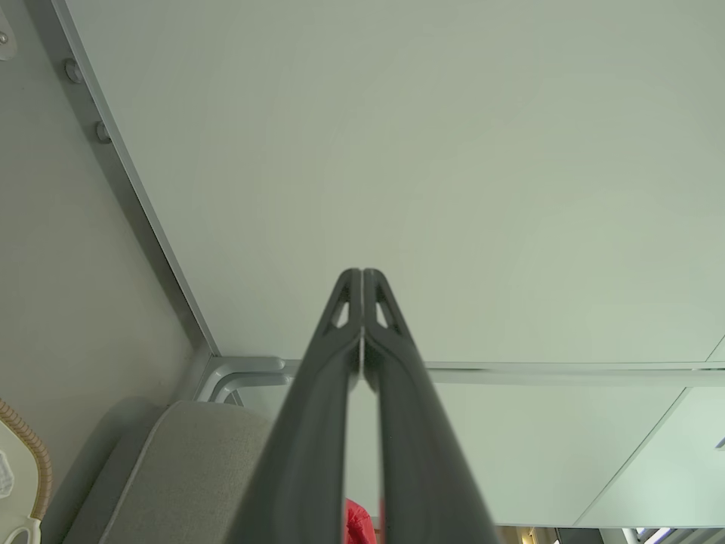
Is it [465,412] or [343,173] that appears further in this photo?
[465,412]

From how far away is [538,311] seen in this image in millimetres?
726

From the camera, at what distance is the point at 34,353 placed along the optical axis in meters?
0.492

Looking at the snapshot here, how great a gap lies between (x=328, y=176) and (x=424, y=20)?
0.819 feet

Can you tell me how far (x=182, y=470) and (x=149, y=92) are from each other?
0.587 metres

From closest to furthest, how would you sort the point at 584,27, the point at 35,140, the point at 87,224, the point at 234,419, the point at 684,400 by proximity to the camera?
the point at 584,27 < the point at 35,140 < the point at 87,224 < the point at 234,419 < the point at 684,400

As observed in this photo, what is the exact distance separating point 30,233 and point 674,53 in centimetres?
88.6

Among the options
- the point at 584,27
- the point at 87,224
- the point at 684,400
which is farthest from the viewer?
the point at 684,400

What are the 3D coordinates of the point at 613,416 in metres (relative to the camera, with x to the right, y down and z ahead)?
(0.605, 0.348, 0.892)

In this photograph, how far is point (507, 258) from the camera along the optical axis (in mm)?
655

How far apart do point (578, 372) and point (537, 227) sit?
1.307 ft

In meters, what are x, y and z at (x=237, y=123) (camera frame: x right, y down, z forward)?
(-0.189, -0.225, 0.539)

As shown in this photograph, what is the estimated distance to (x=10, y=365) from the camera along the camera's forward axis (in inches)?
17.98

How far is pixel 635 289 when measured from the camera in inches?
26.19

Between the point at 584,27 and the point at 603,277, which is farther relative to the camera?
the point at 603,277

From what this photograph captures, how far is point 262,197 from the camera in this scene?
0.615m

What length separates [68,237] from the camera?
0.550 meters

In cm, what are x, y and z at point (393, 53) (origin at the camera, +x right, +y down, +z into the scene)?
(4.2, -28.8, 47.0)

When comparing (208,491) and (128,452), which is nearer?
(208,491)

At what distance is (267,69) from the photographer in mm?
491

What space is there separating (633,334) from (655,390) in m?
0.196

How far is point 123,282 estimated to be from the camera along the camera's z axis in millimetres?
669

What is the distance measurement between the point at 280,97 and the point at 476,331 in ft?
1.896
